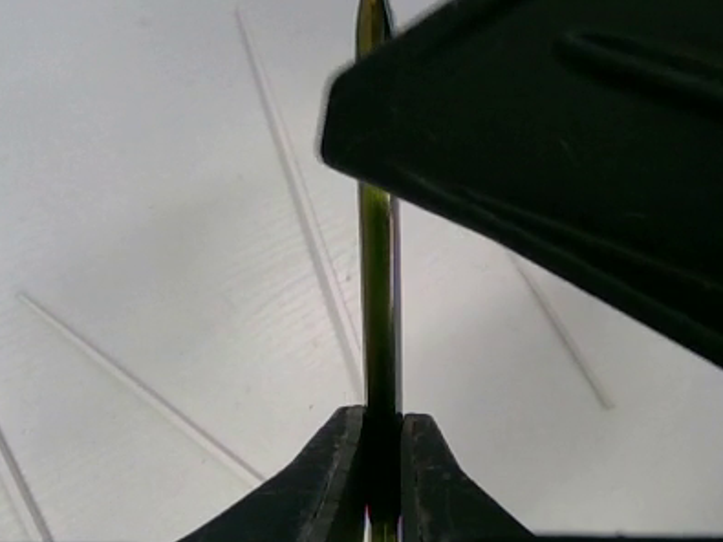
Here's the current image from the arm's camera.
What's the 3D distance the surface at (343,359) to the surface at (575,176)?
Taking depth into account, the surface at (343,359) and the surface at (575,176) are 25.2 cm apart.
What's the 3D distance the surface at (140,334) to the surface at (504,154)?
Taking depth into account, the surface at (140,334) and the surface at (504,154) are 24.0 cm apart.
What's the 3D distance the surface at (165,165) to the surface at (152,15)?
Taking depth into account, the surface at (165,165) and the surface at (152,15) are 6.8 cm apart.
checking depth order, the surface at (575,176) or the surface at (152,15) nearer the camera?
Looking at the surface at (575,176) and the surface at (152,15), the camera sits closer to the surface at (575,176).
Hey, which is nearer the camera, the surface at (504,154) or the surface at (140,334)?
The surface at (504,154) and the surface at (140,334) differ in depth, and the closer of them is the surface at (504,154).
When you look at this picture and think about how far things are from the camera, which would you say is nearer, the surface at (165,165) or the surface at (427,535)?
In the depth comparison of the surface at (165,165) and the surface at (427,535), the closer one is the surface at (427,535).
The surface at (343,359) is how far from the camera?
The surface at (343,359) sits 32.6 cm from the camera.
